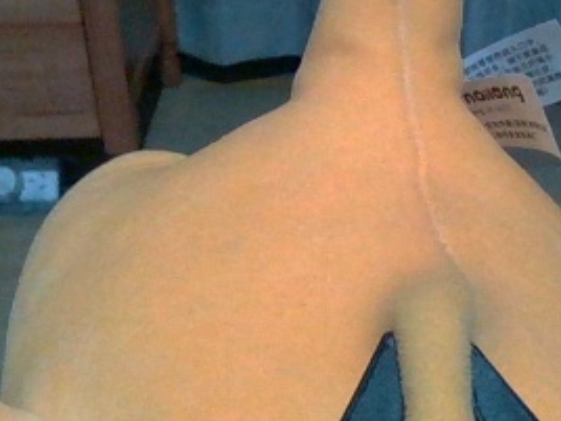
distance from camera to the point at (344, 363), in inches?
The depth is 4.5 in.
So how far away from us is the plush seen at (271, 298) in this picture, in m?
0.124 m, roughly.
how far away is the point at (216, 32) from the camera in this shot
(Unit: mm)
1396 mm.
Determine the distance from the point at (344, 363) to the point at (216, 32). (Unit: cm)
Straight line: 132.7 cm.
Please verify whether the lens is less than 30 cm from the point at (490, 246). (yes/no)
yes
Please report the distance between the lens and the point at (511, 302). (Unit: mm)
122 mm, roughly.
